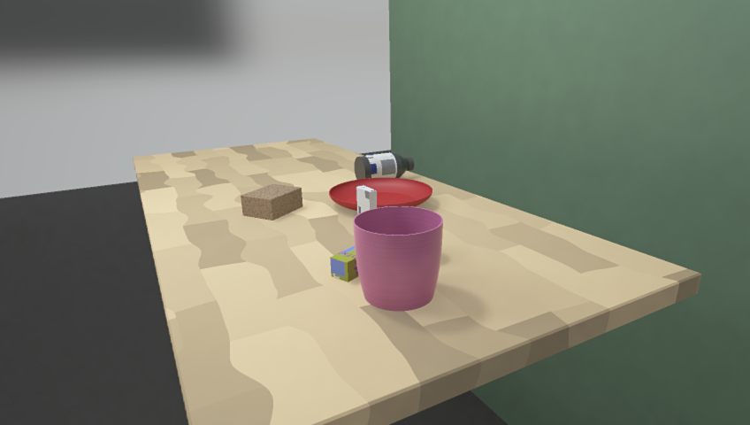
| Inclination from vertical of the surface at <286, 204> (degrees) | 0 |
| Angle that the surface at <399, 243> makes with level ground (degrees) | 90 |
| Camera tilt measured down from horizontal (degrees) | 18 |
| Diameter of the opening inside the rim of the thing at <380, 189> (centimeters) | 19 |
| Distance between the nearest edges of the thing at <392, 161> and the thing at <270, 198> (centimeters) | 18 |
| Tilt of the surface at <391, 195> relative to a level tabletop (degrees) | 2 |
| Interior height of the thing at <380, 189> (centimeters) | 2 |
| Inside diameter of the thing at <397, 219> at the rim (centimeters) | 10 |
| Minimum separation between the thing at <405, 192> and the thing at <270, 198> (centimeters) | 5 |
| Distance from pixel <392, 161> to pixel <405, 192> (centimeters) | 12 |
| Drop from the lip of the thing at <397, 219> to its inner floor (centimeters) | 9 |
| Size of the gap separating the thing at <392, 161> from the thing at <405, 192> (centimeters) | 3 |
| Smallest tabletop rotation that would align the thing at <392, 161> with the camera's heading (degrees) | 65 |
